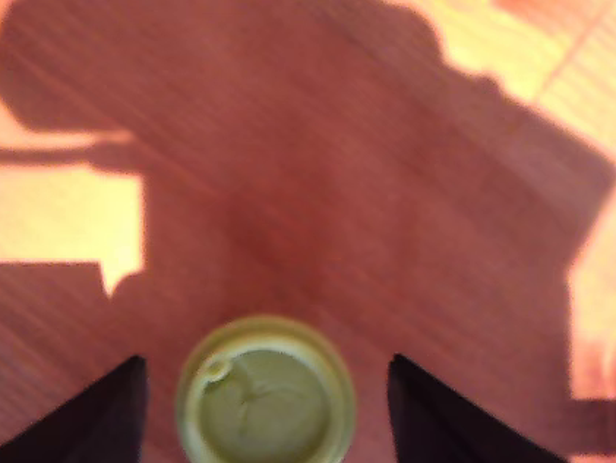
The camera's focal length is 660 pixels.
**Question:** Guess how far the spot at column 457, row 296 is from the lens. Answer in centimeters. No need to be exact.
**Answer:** 14

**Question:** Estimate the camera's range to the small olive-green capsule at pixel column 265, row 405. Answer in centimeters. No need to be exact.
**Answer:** 11

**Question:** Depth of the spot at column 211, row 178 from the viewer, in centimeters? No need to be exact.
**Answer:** 14

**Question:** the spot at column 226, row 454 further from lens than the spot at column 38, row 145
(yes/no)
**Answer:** No

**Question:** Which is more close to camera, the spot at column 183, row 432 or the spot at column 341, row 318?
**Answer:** spot at column 183, row 432

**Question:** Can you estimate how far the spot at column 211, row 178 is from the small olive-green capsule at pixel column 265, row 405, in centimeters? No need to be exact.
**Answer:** 5

